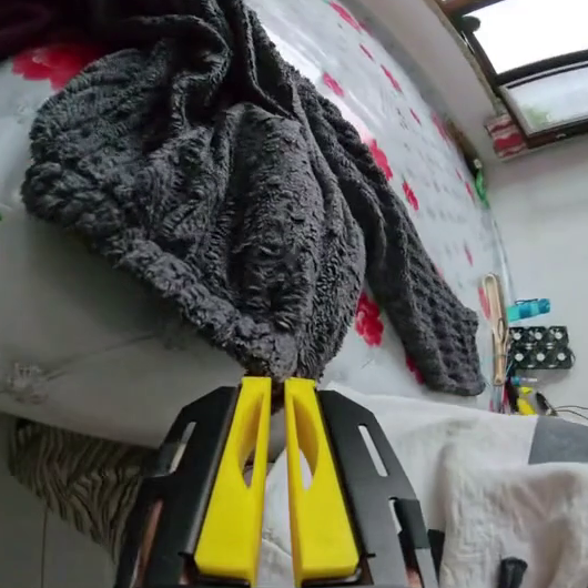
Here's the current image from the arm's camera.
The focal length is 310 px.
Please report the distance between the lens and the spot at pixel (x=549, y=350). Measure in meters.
1.43 m
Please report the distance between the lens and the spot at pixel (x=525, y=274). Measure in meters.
1.80 m
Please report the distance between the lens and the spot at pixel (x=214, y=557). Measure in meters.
0.05 m
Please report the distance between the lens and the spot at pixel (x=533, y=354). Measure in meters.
1.47 m
